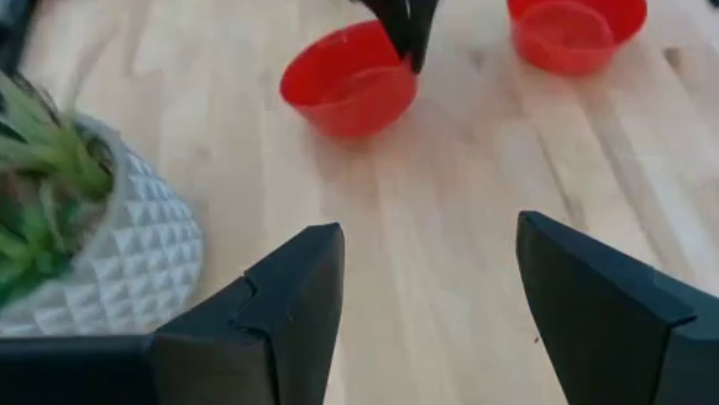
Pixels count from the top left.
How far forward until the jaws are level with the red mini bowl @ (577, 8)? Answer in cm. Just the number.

38.8

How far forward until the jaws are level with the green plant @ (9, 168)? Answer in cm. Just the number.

12.5

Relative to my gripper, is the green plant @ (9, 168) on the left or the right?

left

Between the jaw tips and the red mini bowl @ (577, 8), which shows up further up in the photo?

the red mini bowl @ (577, 8)

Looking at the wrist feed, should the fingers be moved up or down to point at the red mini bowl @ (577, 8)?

up

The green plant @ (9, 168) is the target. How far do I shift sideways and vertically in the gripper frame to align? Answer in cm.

left: 20.2 and down: 3.7

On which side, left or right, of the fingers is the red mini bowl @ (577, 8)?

right

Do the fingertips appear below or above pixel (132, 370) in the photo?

above

